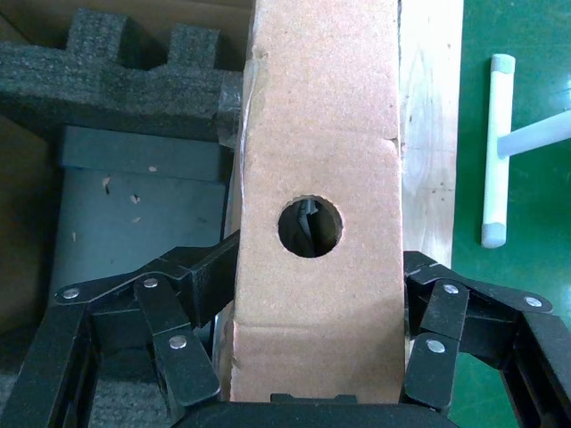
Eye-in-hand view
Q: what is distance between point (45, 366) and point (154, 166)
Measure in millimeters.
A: 330 millimeters.
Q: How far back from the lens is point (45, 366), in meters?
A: 0.078 meters.
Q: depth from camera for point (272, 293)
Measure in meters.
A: 0.114 meters.
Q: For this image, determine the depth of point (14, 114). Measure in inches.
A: 13.8 inches.
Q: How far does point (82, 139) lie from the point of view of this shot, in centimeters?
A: 37.8 centimeters.
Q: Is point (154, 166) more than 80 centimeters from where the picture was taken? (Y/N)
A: N.
